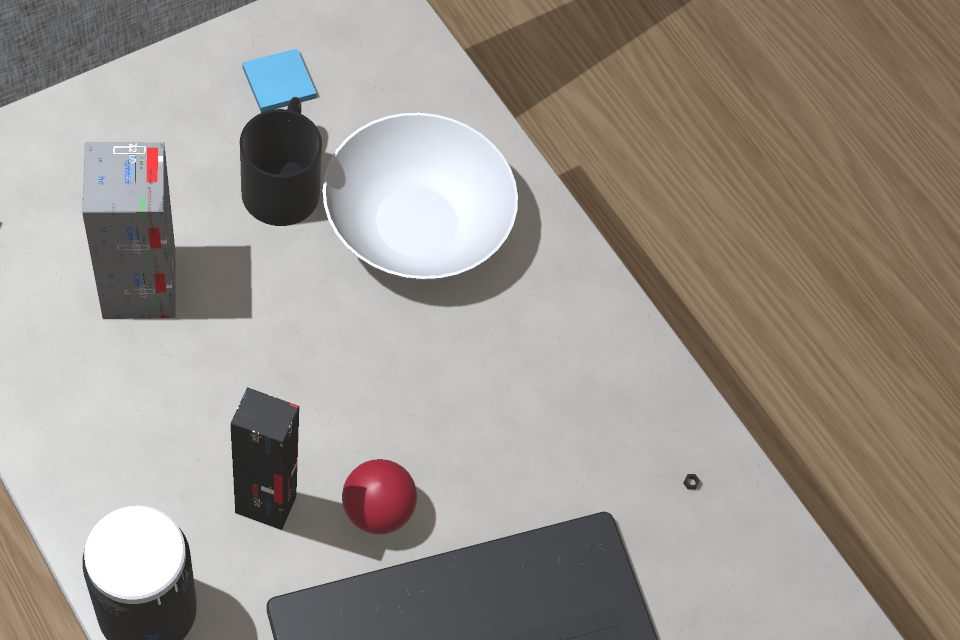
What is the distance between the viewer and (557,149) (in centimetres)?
265.0

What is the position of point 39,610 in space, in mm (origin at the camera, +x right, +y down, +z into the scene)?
(-587, 387, 2209)

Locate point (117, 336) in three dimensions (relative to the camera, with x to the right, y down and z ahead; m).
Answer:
(-0.340, 0.015, 1.554)

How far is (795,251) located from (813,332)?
0.472 feet

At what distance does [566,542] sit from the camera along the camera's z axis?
4.899 ft

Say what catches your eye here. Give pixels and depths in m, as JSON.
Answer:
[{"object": "jar", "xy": [140, 576], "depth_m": 1.294}, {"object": "bowl", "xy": [420, 196], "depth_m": 1.658}]

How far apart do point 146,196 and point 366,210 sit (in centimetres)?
29.1

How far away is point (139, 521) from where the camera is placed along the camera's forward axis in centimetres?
131.5

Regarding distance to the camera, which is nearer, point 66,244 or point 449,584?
point 449,584

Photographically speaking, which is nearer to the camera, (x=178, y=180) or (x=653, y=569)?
(x=653, y=569)

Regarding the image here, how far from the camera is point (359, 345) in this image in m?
1.577

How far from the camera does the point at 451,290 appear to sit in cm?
161.6

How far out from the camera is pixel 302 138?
1.616 meters

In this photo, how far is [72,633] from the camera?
7.217 ft

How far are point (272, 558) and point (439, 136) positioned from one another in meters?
0.459

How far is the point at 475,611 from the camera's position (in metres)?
1.454

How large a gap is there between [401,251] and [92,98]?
0.355 metres

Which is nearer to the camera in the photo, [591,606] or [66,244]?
[591,606]
